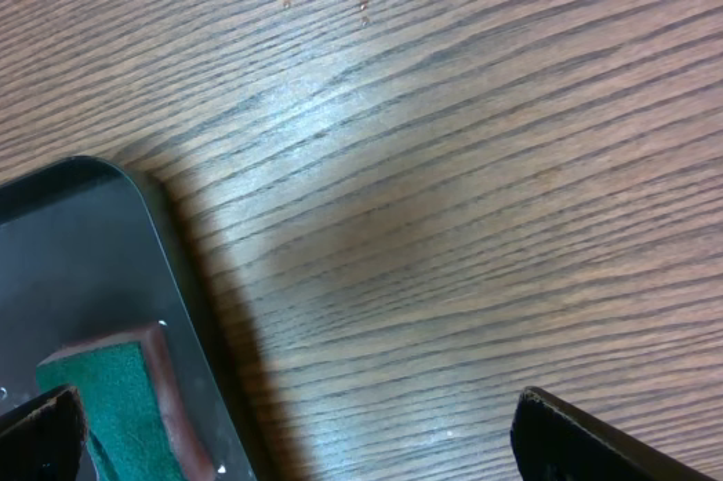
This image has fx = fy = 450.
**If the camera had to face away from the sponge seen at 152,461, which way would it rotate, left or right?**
right

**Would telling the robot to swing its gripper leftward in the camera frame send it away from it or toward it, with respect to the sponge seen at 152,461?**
toward it

